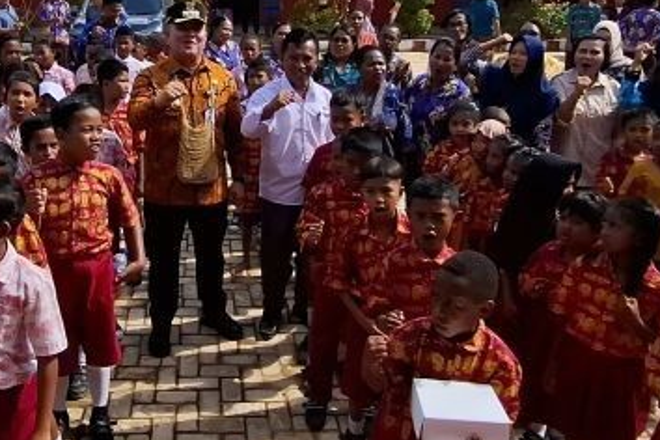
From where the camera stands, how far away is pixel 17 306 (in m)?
2.49

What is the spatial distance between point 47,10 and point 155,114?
877 centimetres

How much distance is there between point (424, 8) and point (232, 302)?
41.5 ft

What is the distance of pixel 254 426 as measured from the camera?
12.8ft

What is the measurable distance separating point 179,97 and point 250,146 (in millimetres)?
1118

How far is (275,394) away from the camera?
13.8ft

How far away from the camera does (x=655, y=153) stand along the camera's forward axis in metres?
4.12

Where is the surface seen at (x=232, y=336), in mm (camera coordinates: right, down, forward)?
(-611, 702, 4715)

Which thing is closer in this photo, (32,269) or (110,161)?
(32,269)

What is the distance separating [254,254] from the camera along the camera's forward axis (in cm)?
615

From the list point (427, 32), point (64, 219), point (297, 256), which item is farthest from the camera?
point (427, 32)

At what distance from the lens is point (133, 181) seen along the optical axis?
472 cm

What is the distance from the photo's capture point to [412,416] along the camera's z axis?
2343 mm

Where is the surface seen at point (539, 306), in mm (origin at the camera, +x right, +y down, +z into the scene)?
(877, 358, 3462)

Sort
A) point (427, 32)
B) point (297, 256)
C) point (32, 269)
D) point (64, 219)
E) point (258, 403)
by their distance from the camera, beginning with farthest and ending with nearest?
point (427, 32) → point (297, 256) → point (258, 403) → point (64, 219) → point (32, 269)

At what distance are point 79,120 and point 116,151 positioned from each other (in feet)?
3.22

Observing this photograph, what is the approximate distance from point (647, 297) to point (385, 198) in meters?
1.03

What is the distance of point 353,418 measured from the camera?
362 centimetres

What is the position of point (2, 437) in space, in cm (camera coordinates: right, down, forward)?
(-111, 74, 255)

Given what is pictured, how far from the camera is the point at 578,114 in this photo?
4791 millimetres

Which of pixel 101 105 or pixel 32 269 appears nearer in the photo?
pixel 32 269

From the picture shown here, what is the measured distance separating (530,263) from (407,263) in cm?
60
